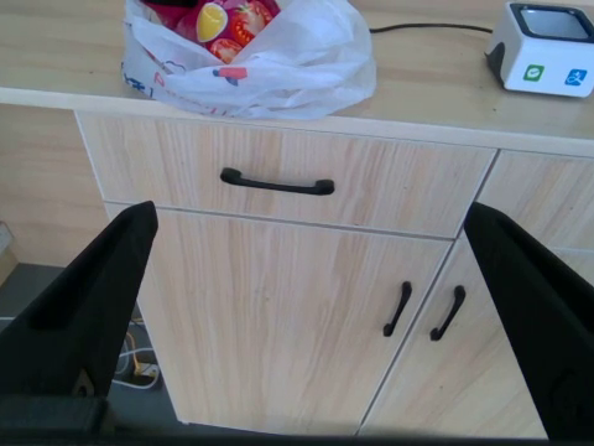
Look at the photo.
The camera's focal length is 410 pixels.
Measured in 3D, the distance from point (313, 219) to point (230, 39) is 226 millimetres.
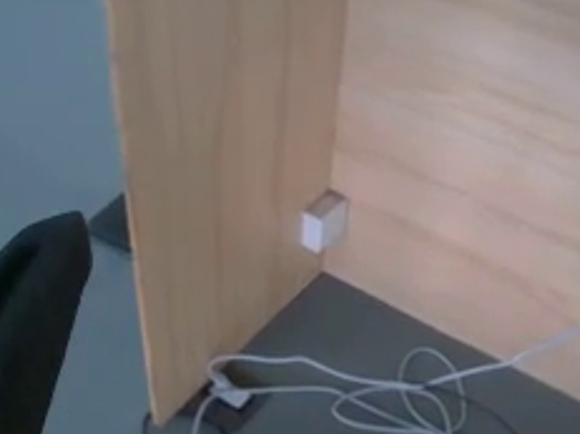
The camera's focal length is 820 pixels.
Measured in 3D, the distance from point (418, 61) to point (139, 380) is 681 millimetres.
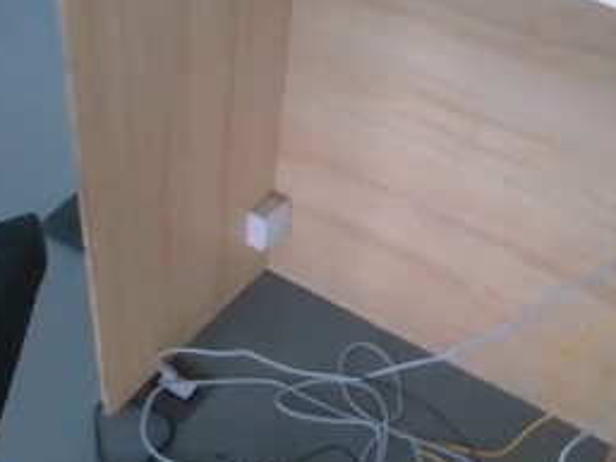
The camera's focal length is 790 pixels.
Measured in 3D, the distance from point (29, 441) to point (281, 175) is 610 millimetres.
